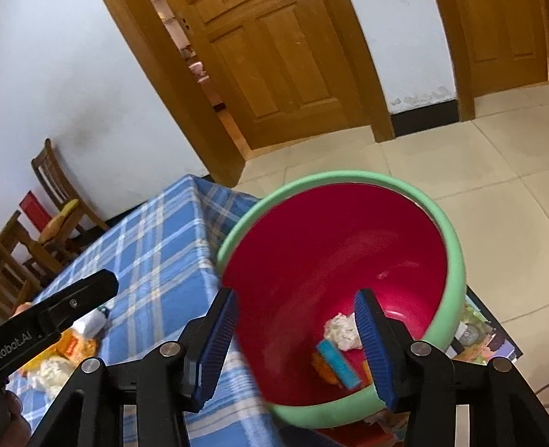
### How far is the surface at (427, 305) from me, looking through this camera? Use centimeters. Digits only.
35

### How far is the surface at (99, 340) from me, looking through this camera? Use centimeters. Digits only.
26

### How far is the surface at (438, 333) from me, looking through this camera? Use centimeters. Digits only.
14

